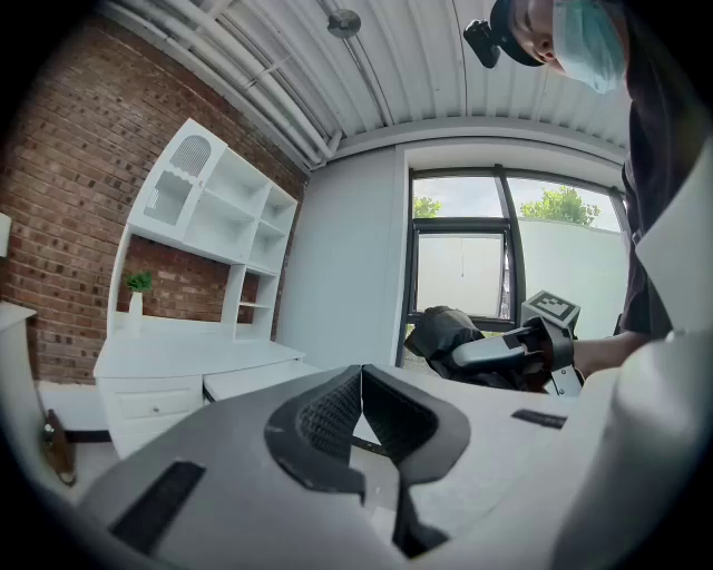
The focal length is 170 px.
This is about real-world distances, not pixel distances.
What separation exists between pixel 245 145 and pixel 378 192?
1.30 meters

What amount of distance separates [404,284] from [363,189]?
0.99 metres

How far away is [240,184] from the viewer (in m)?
1.06

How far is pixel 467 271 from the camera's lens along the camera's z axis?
1385mm

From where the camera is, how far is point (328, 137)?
1.61m

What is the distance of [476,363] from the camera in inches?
5.36

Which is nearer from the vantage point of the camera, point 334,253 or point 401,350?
point 401,350

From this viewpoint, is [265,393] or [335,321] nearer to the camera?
[265,393]

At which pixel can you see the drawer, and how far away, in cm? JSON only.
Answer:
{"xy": [250, 379], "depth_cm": 58.6}

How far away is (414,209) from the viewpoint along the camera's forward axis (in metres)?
1.63

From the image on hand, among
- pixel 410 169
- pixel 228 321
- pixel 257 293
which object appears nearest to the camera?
pixel 228 321

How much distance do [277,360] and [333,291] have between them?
0.71 m

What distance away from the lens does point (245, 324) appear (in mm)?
1216

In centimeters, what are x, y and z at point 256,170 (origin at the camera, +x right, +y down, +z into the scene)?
(-72.6, -80.6, 95.6)

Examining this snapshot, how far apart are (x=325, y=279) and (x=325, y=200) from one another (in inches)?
34.56

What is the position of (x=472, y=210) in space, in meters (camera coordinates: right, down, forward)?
(1.117, -0.723, 1.402)

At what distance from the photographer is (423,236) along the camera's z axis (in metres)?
1.57

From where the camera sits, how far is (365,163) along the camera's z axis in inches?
62.36
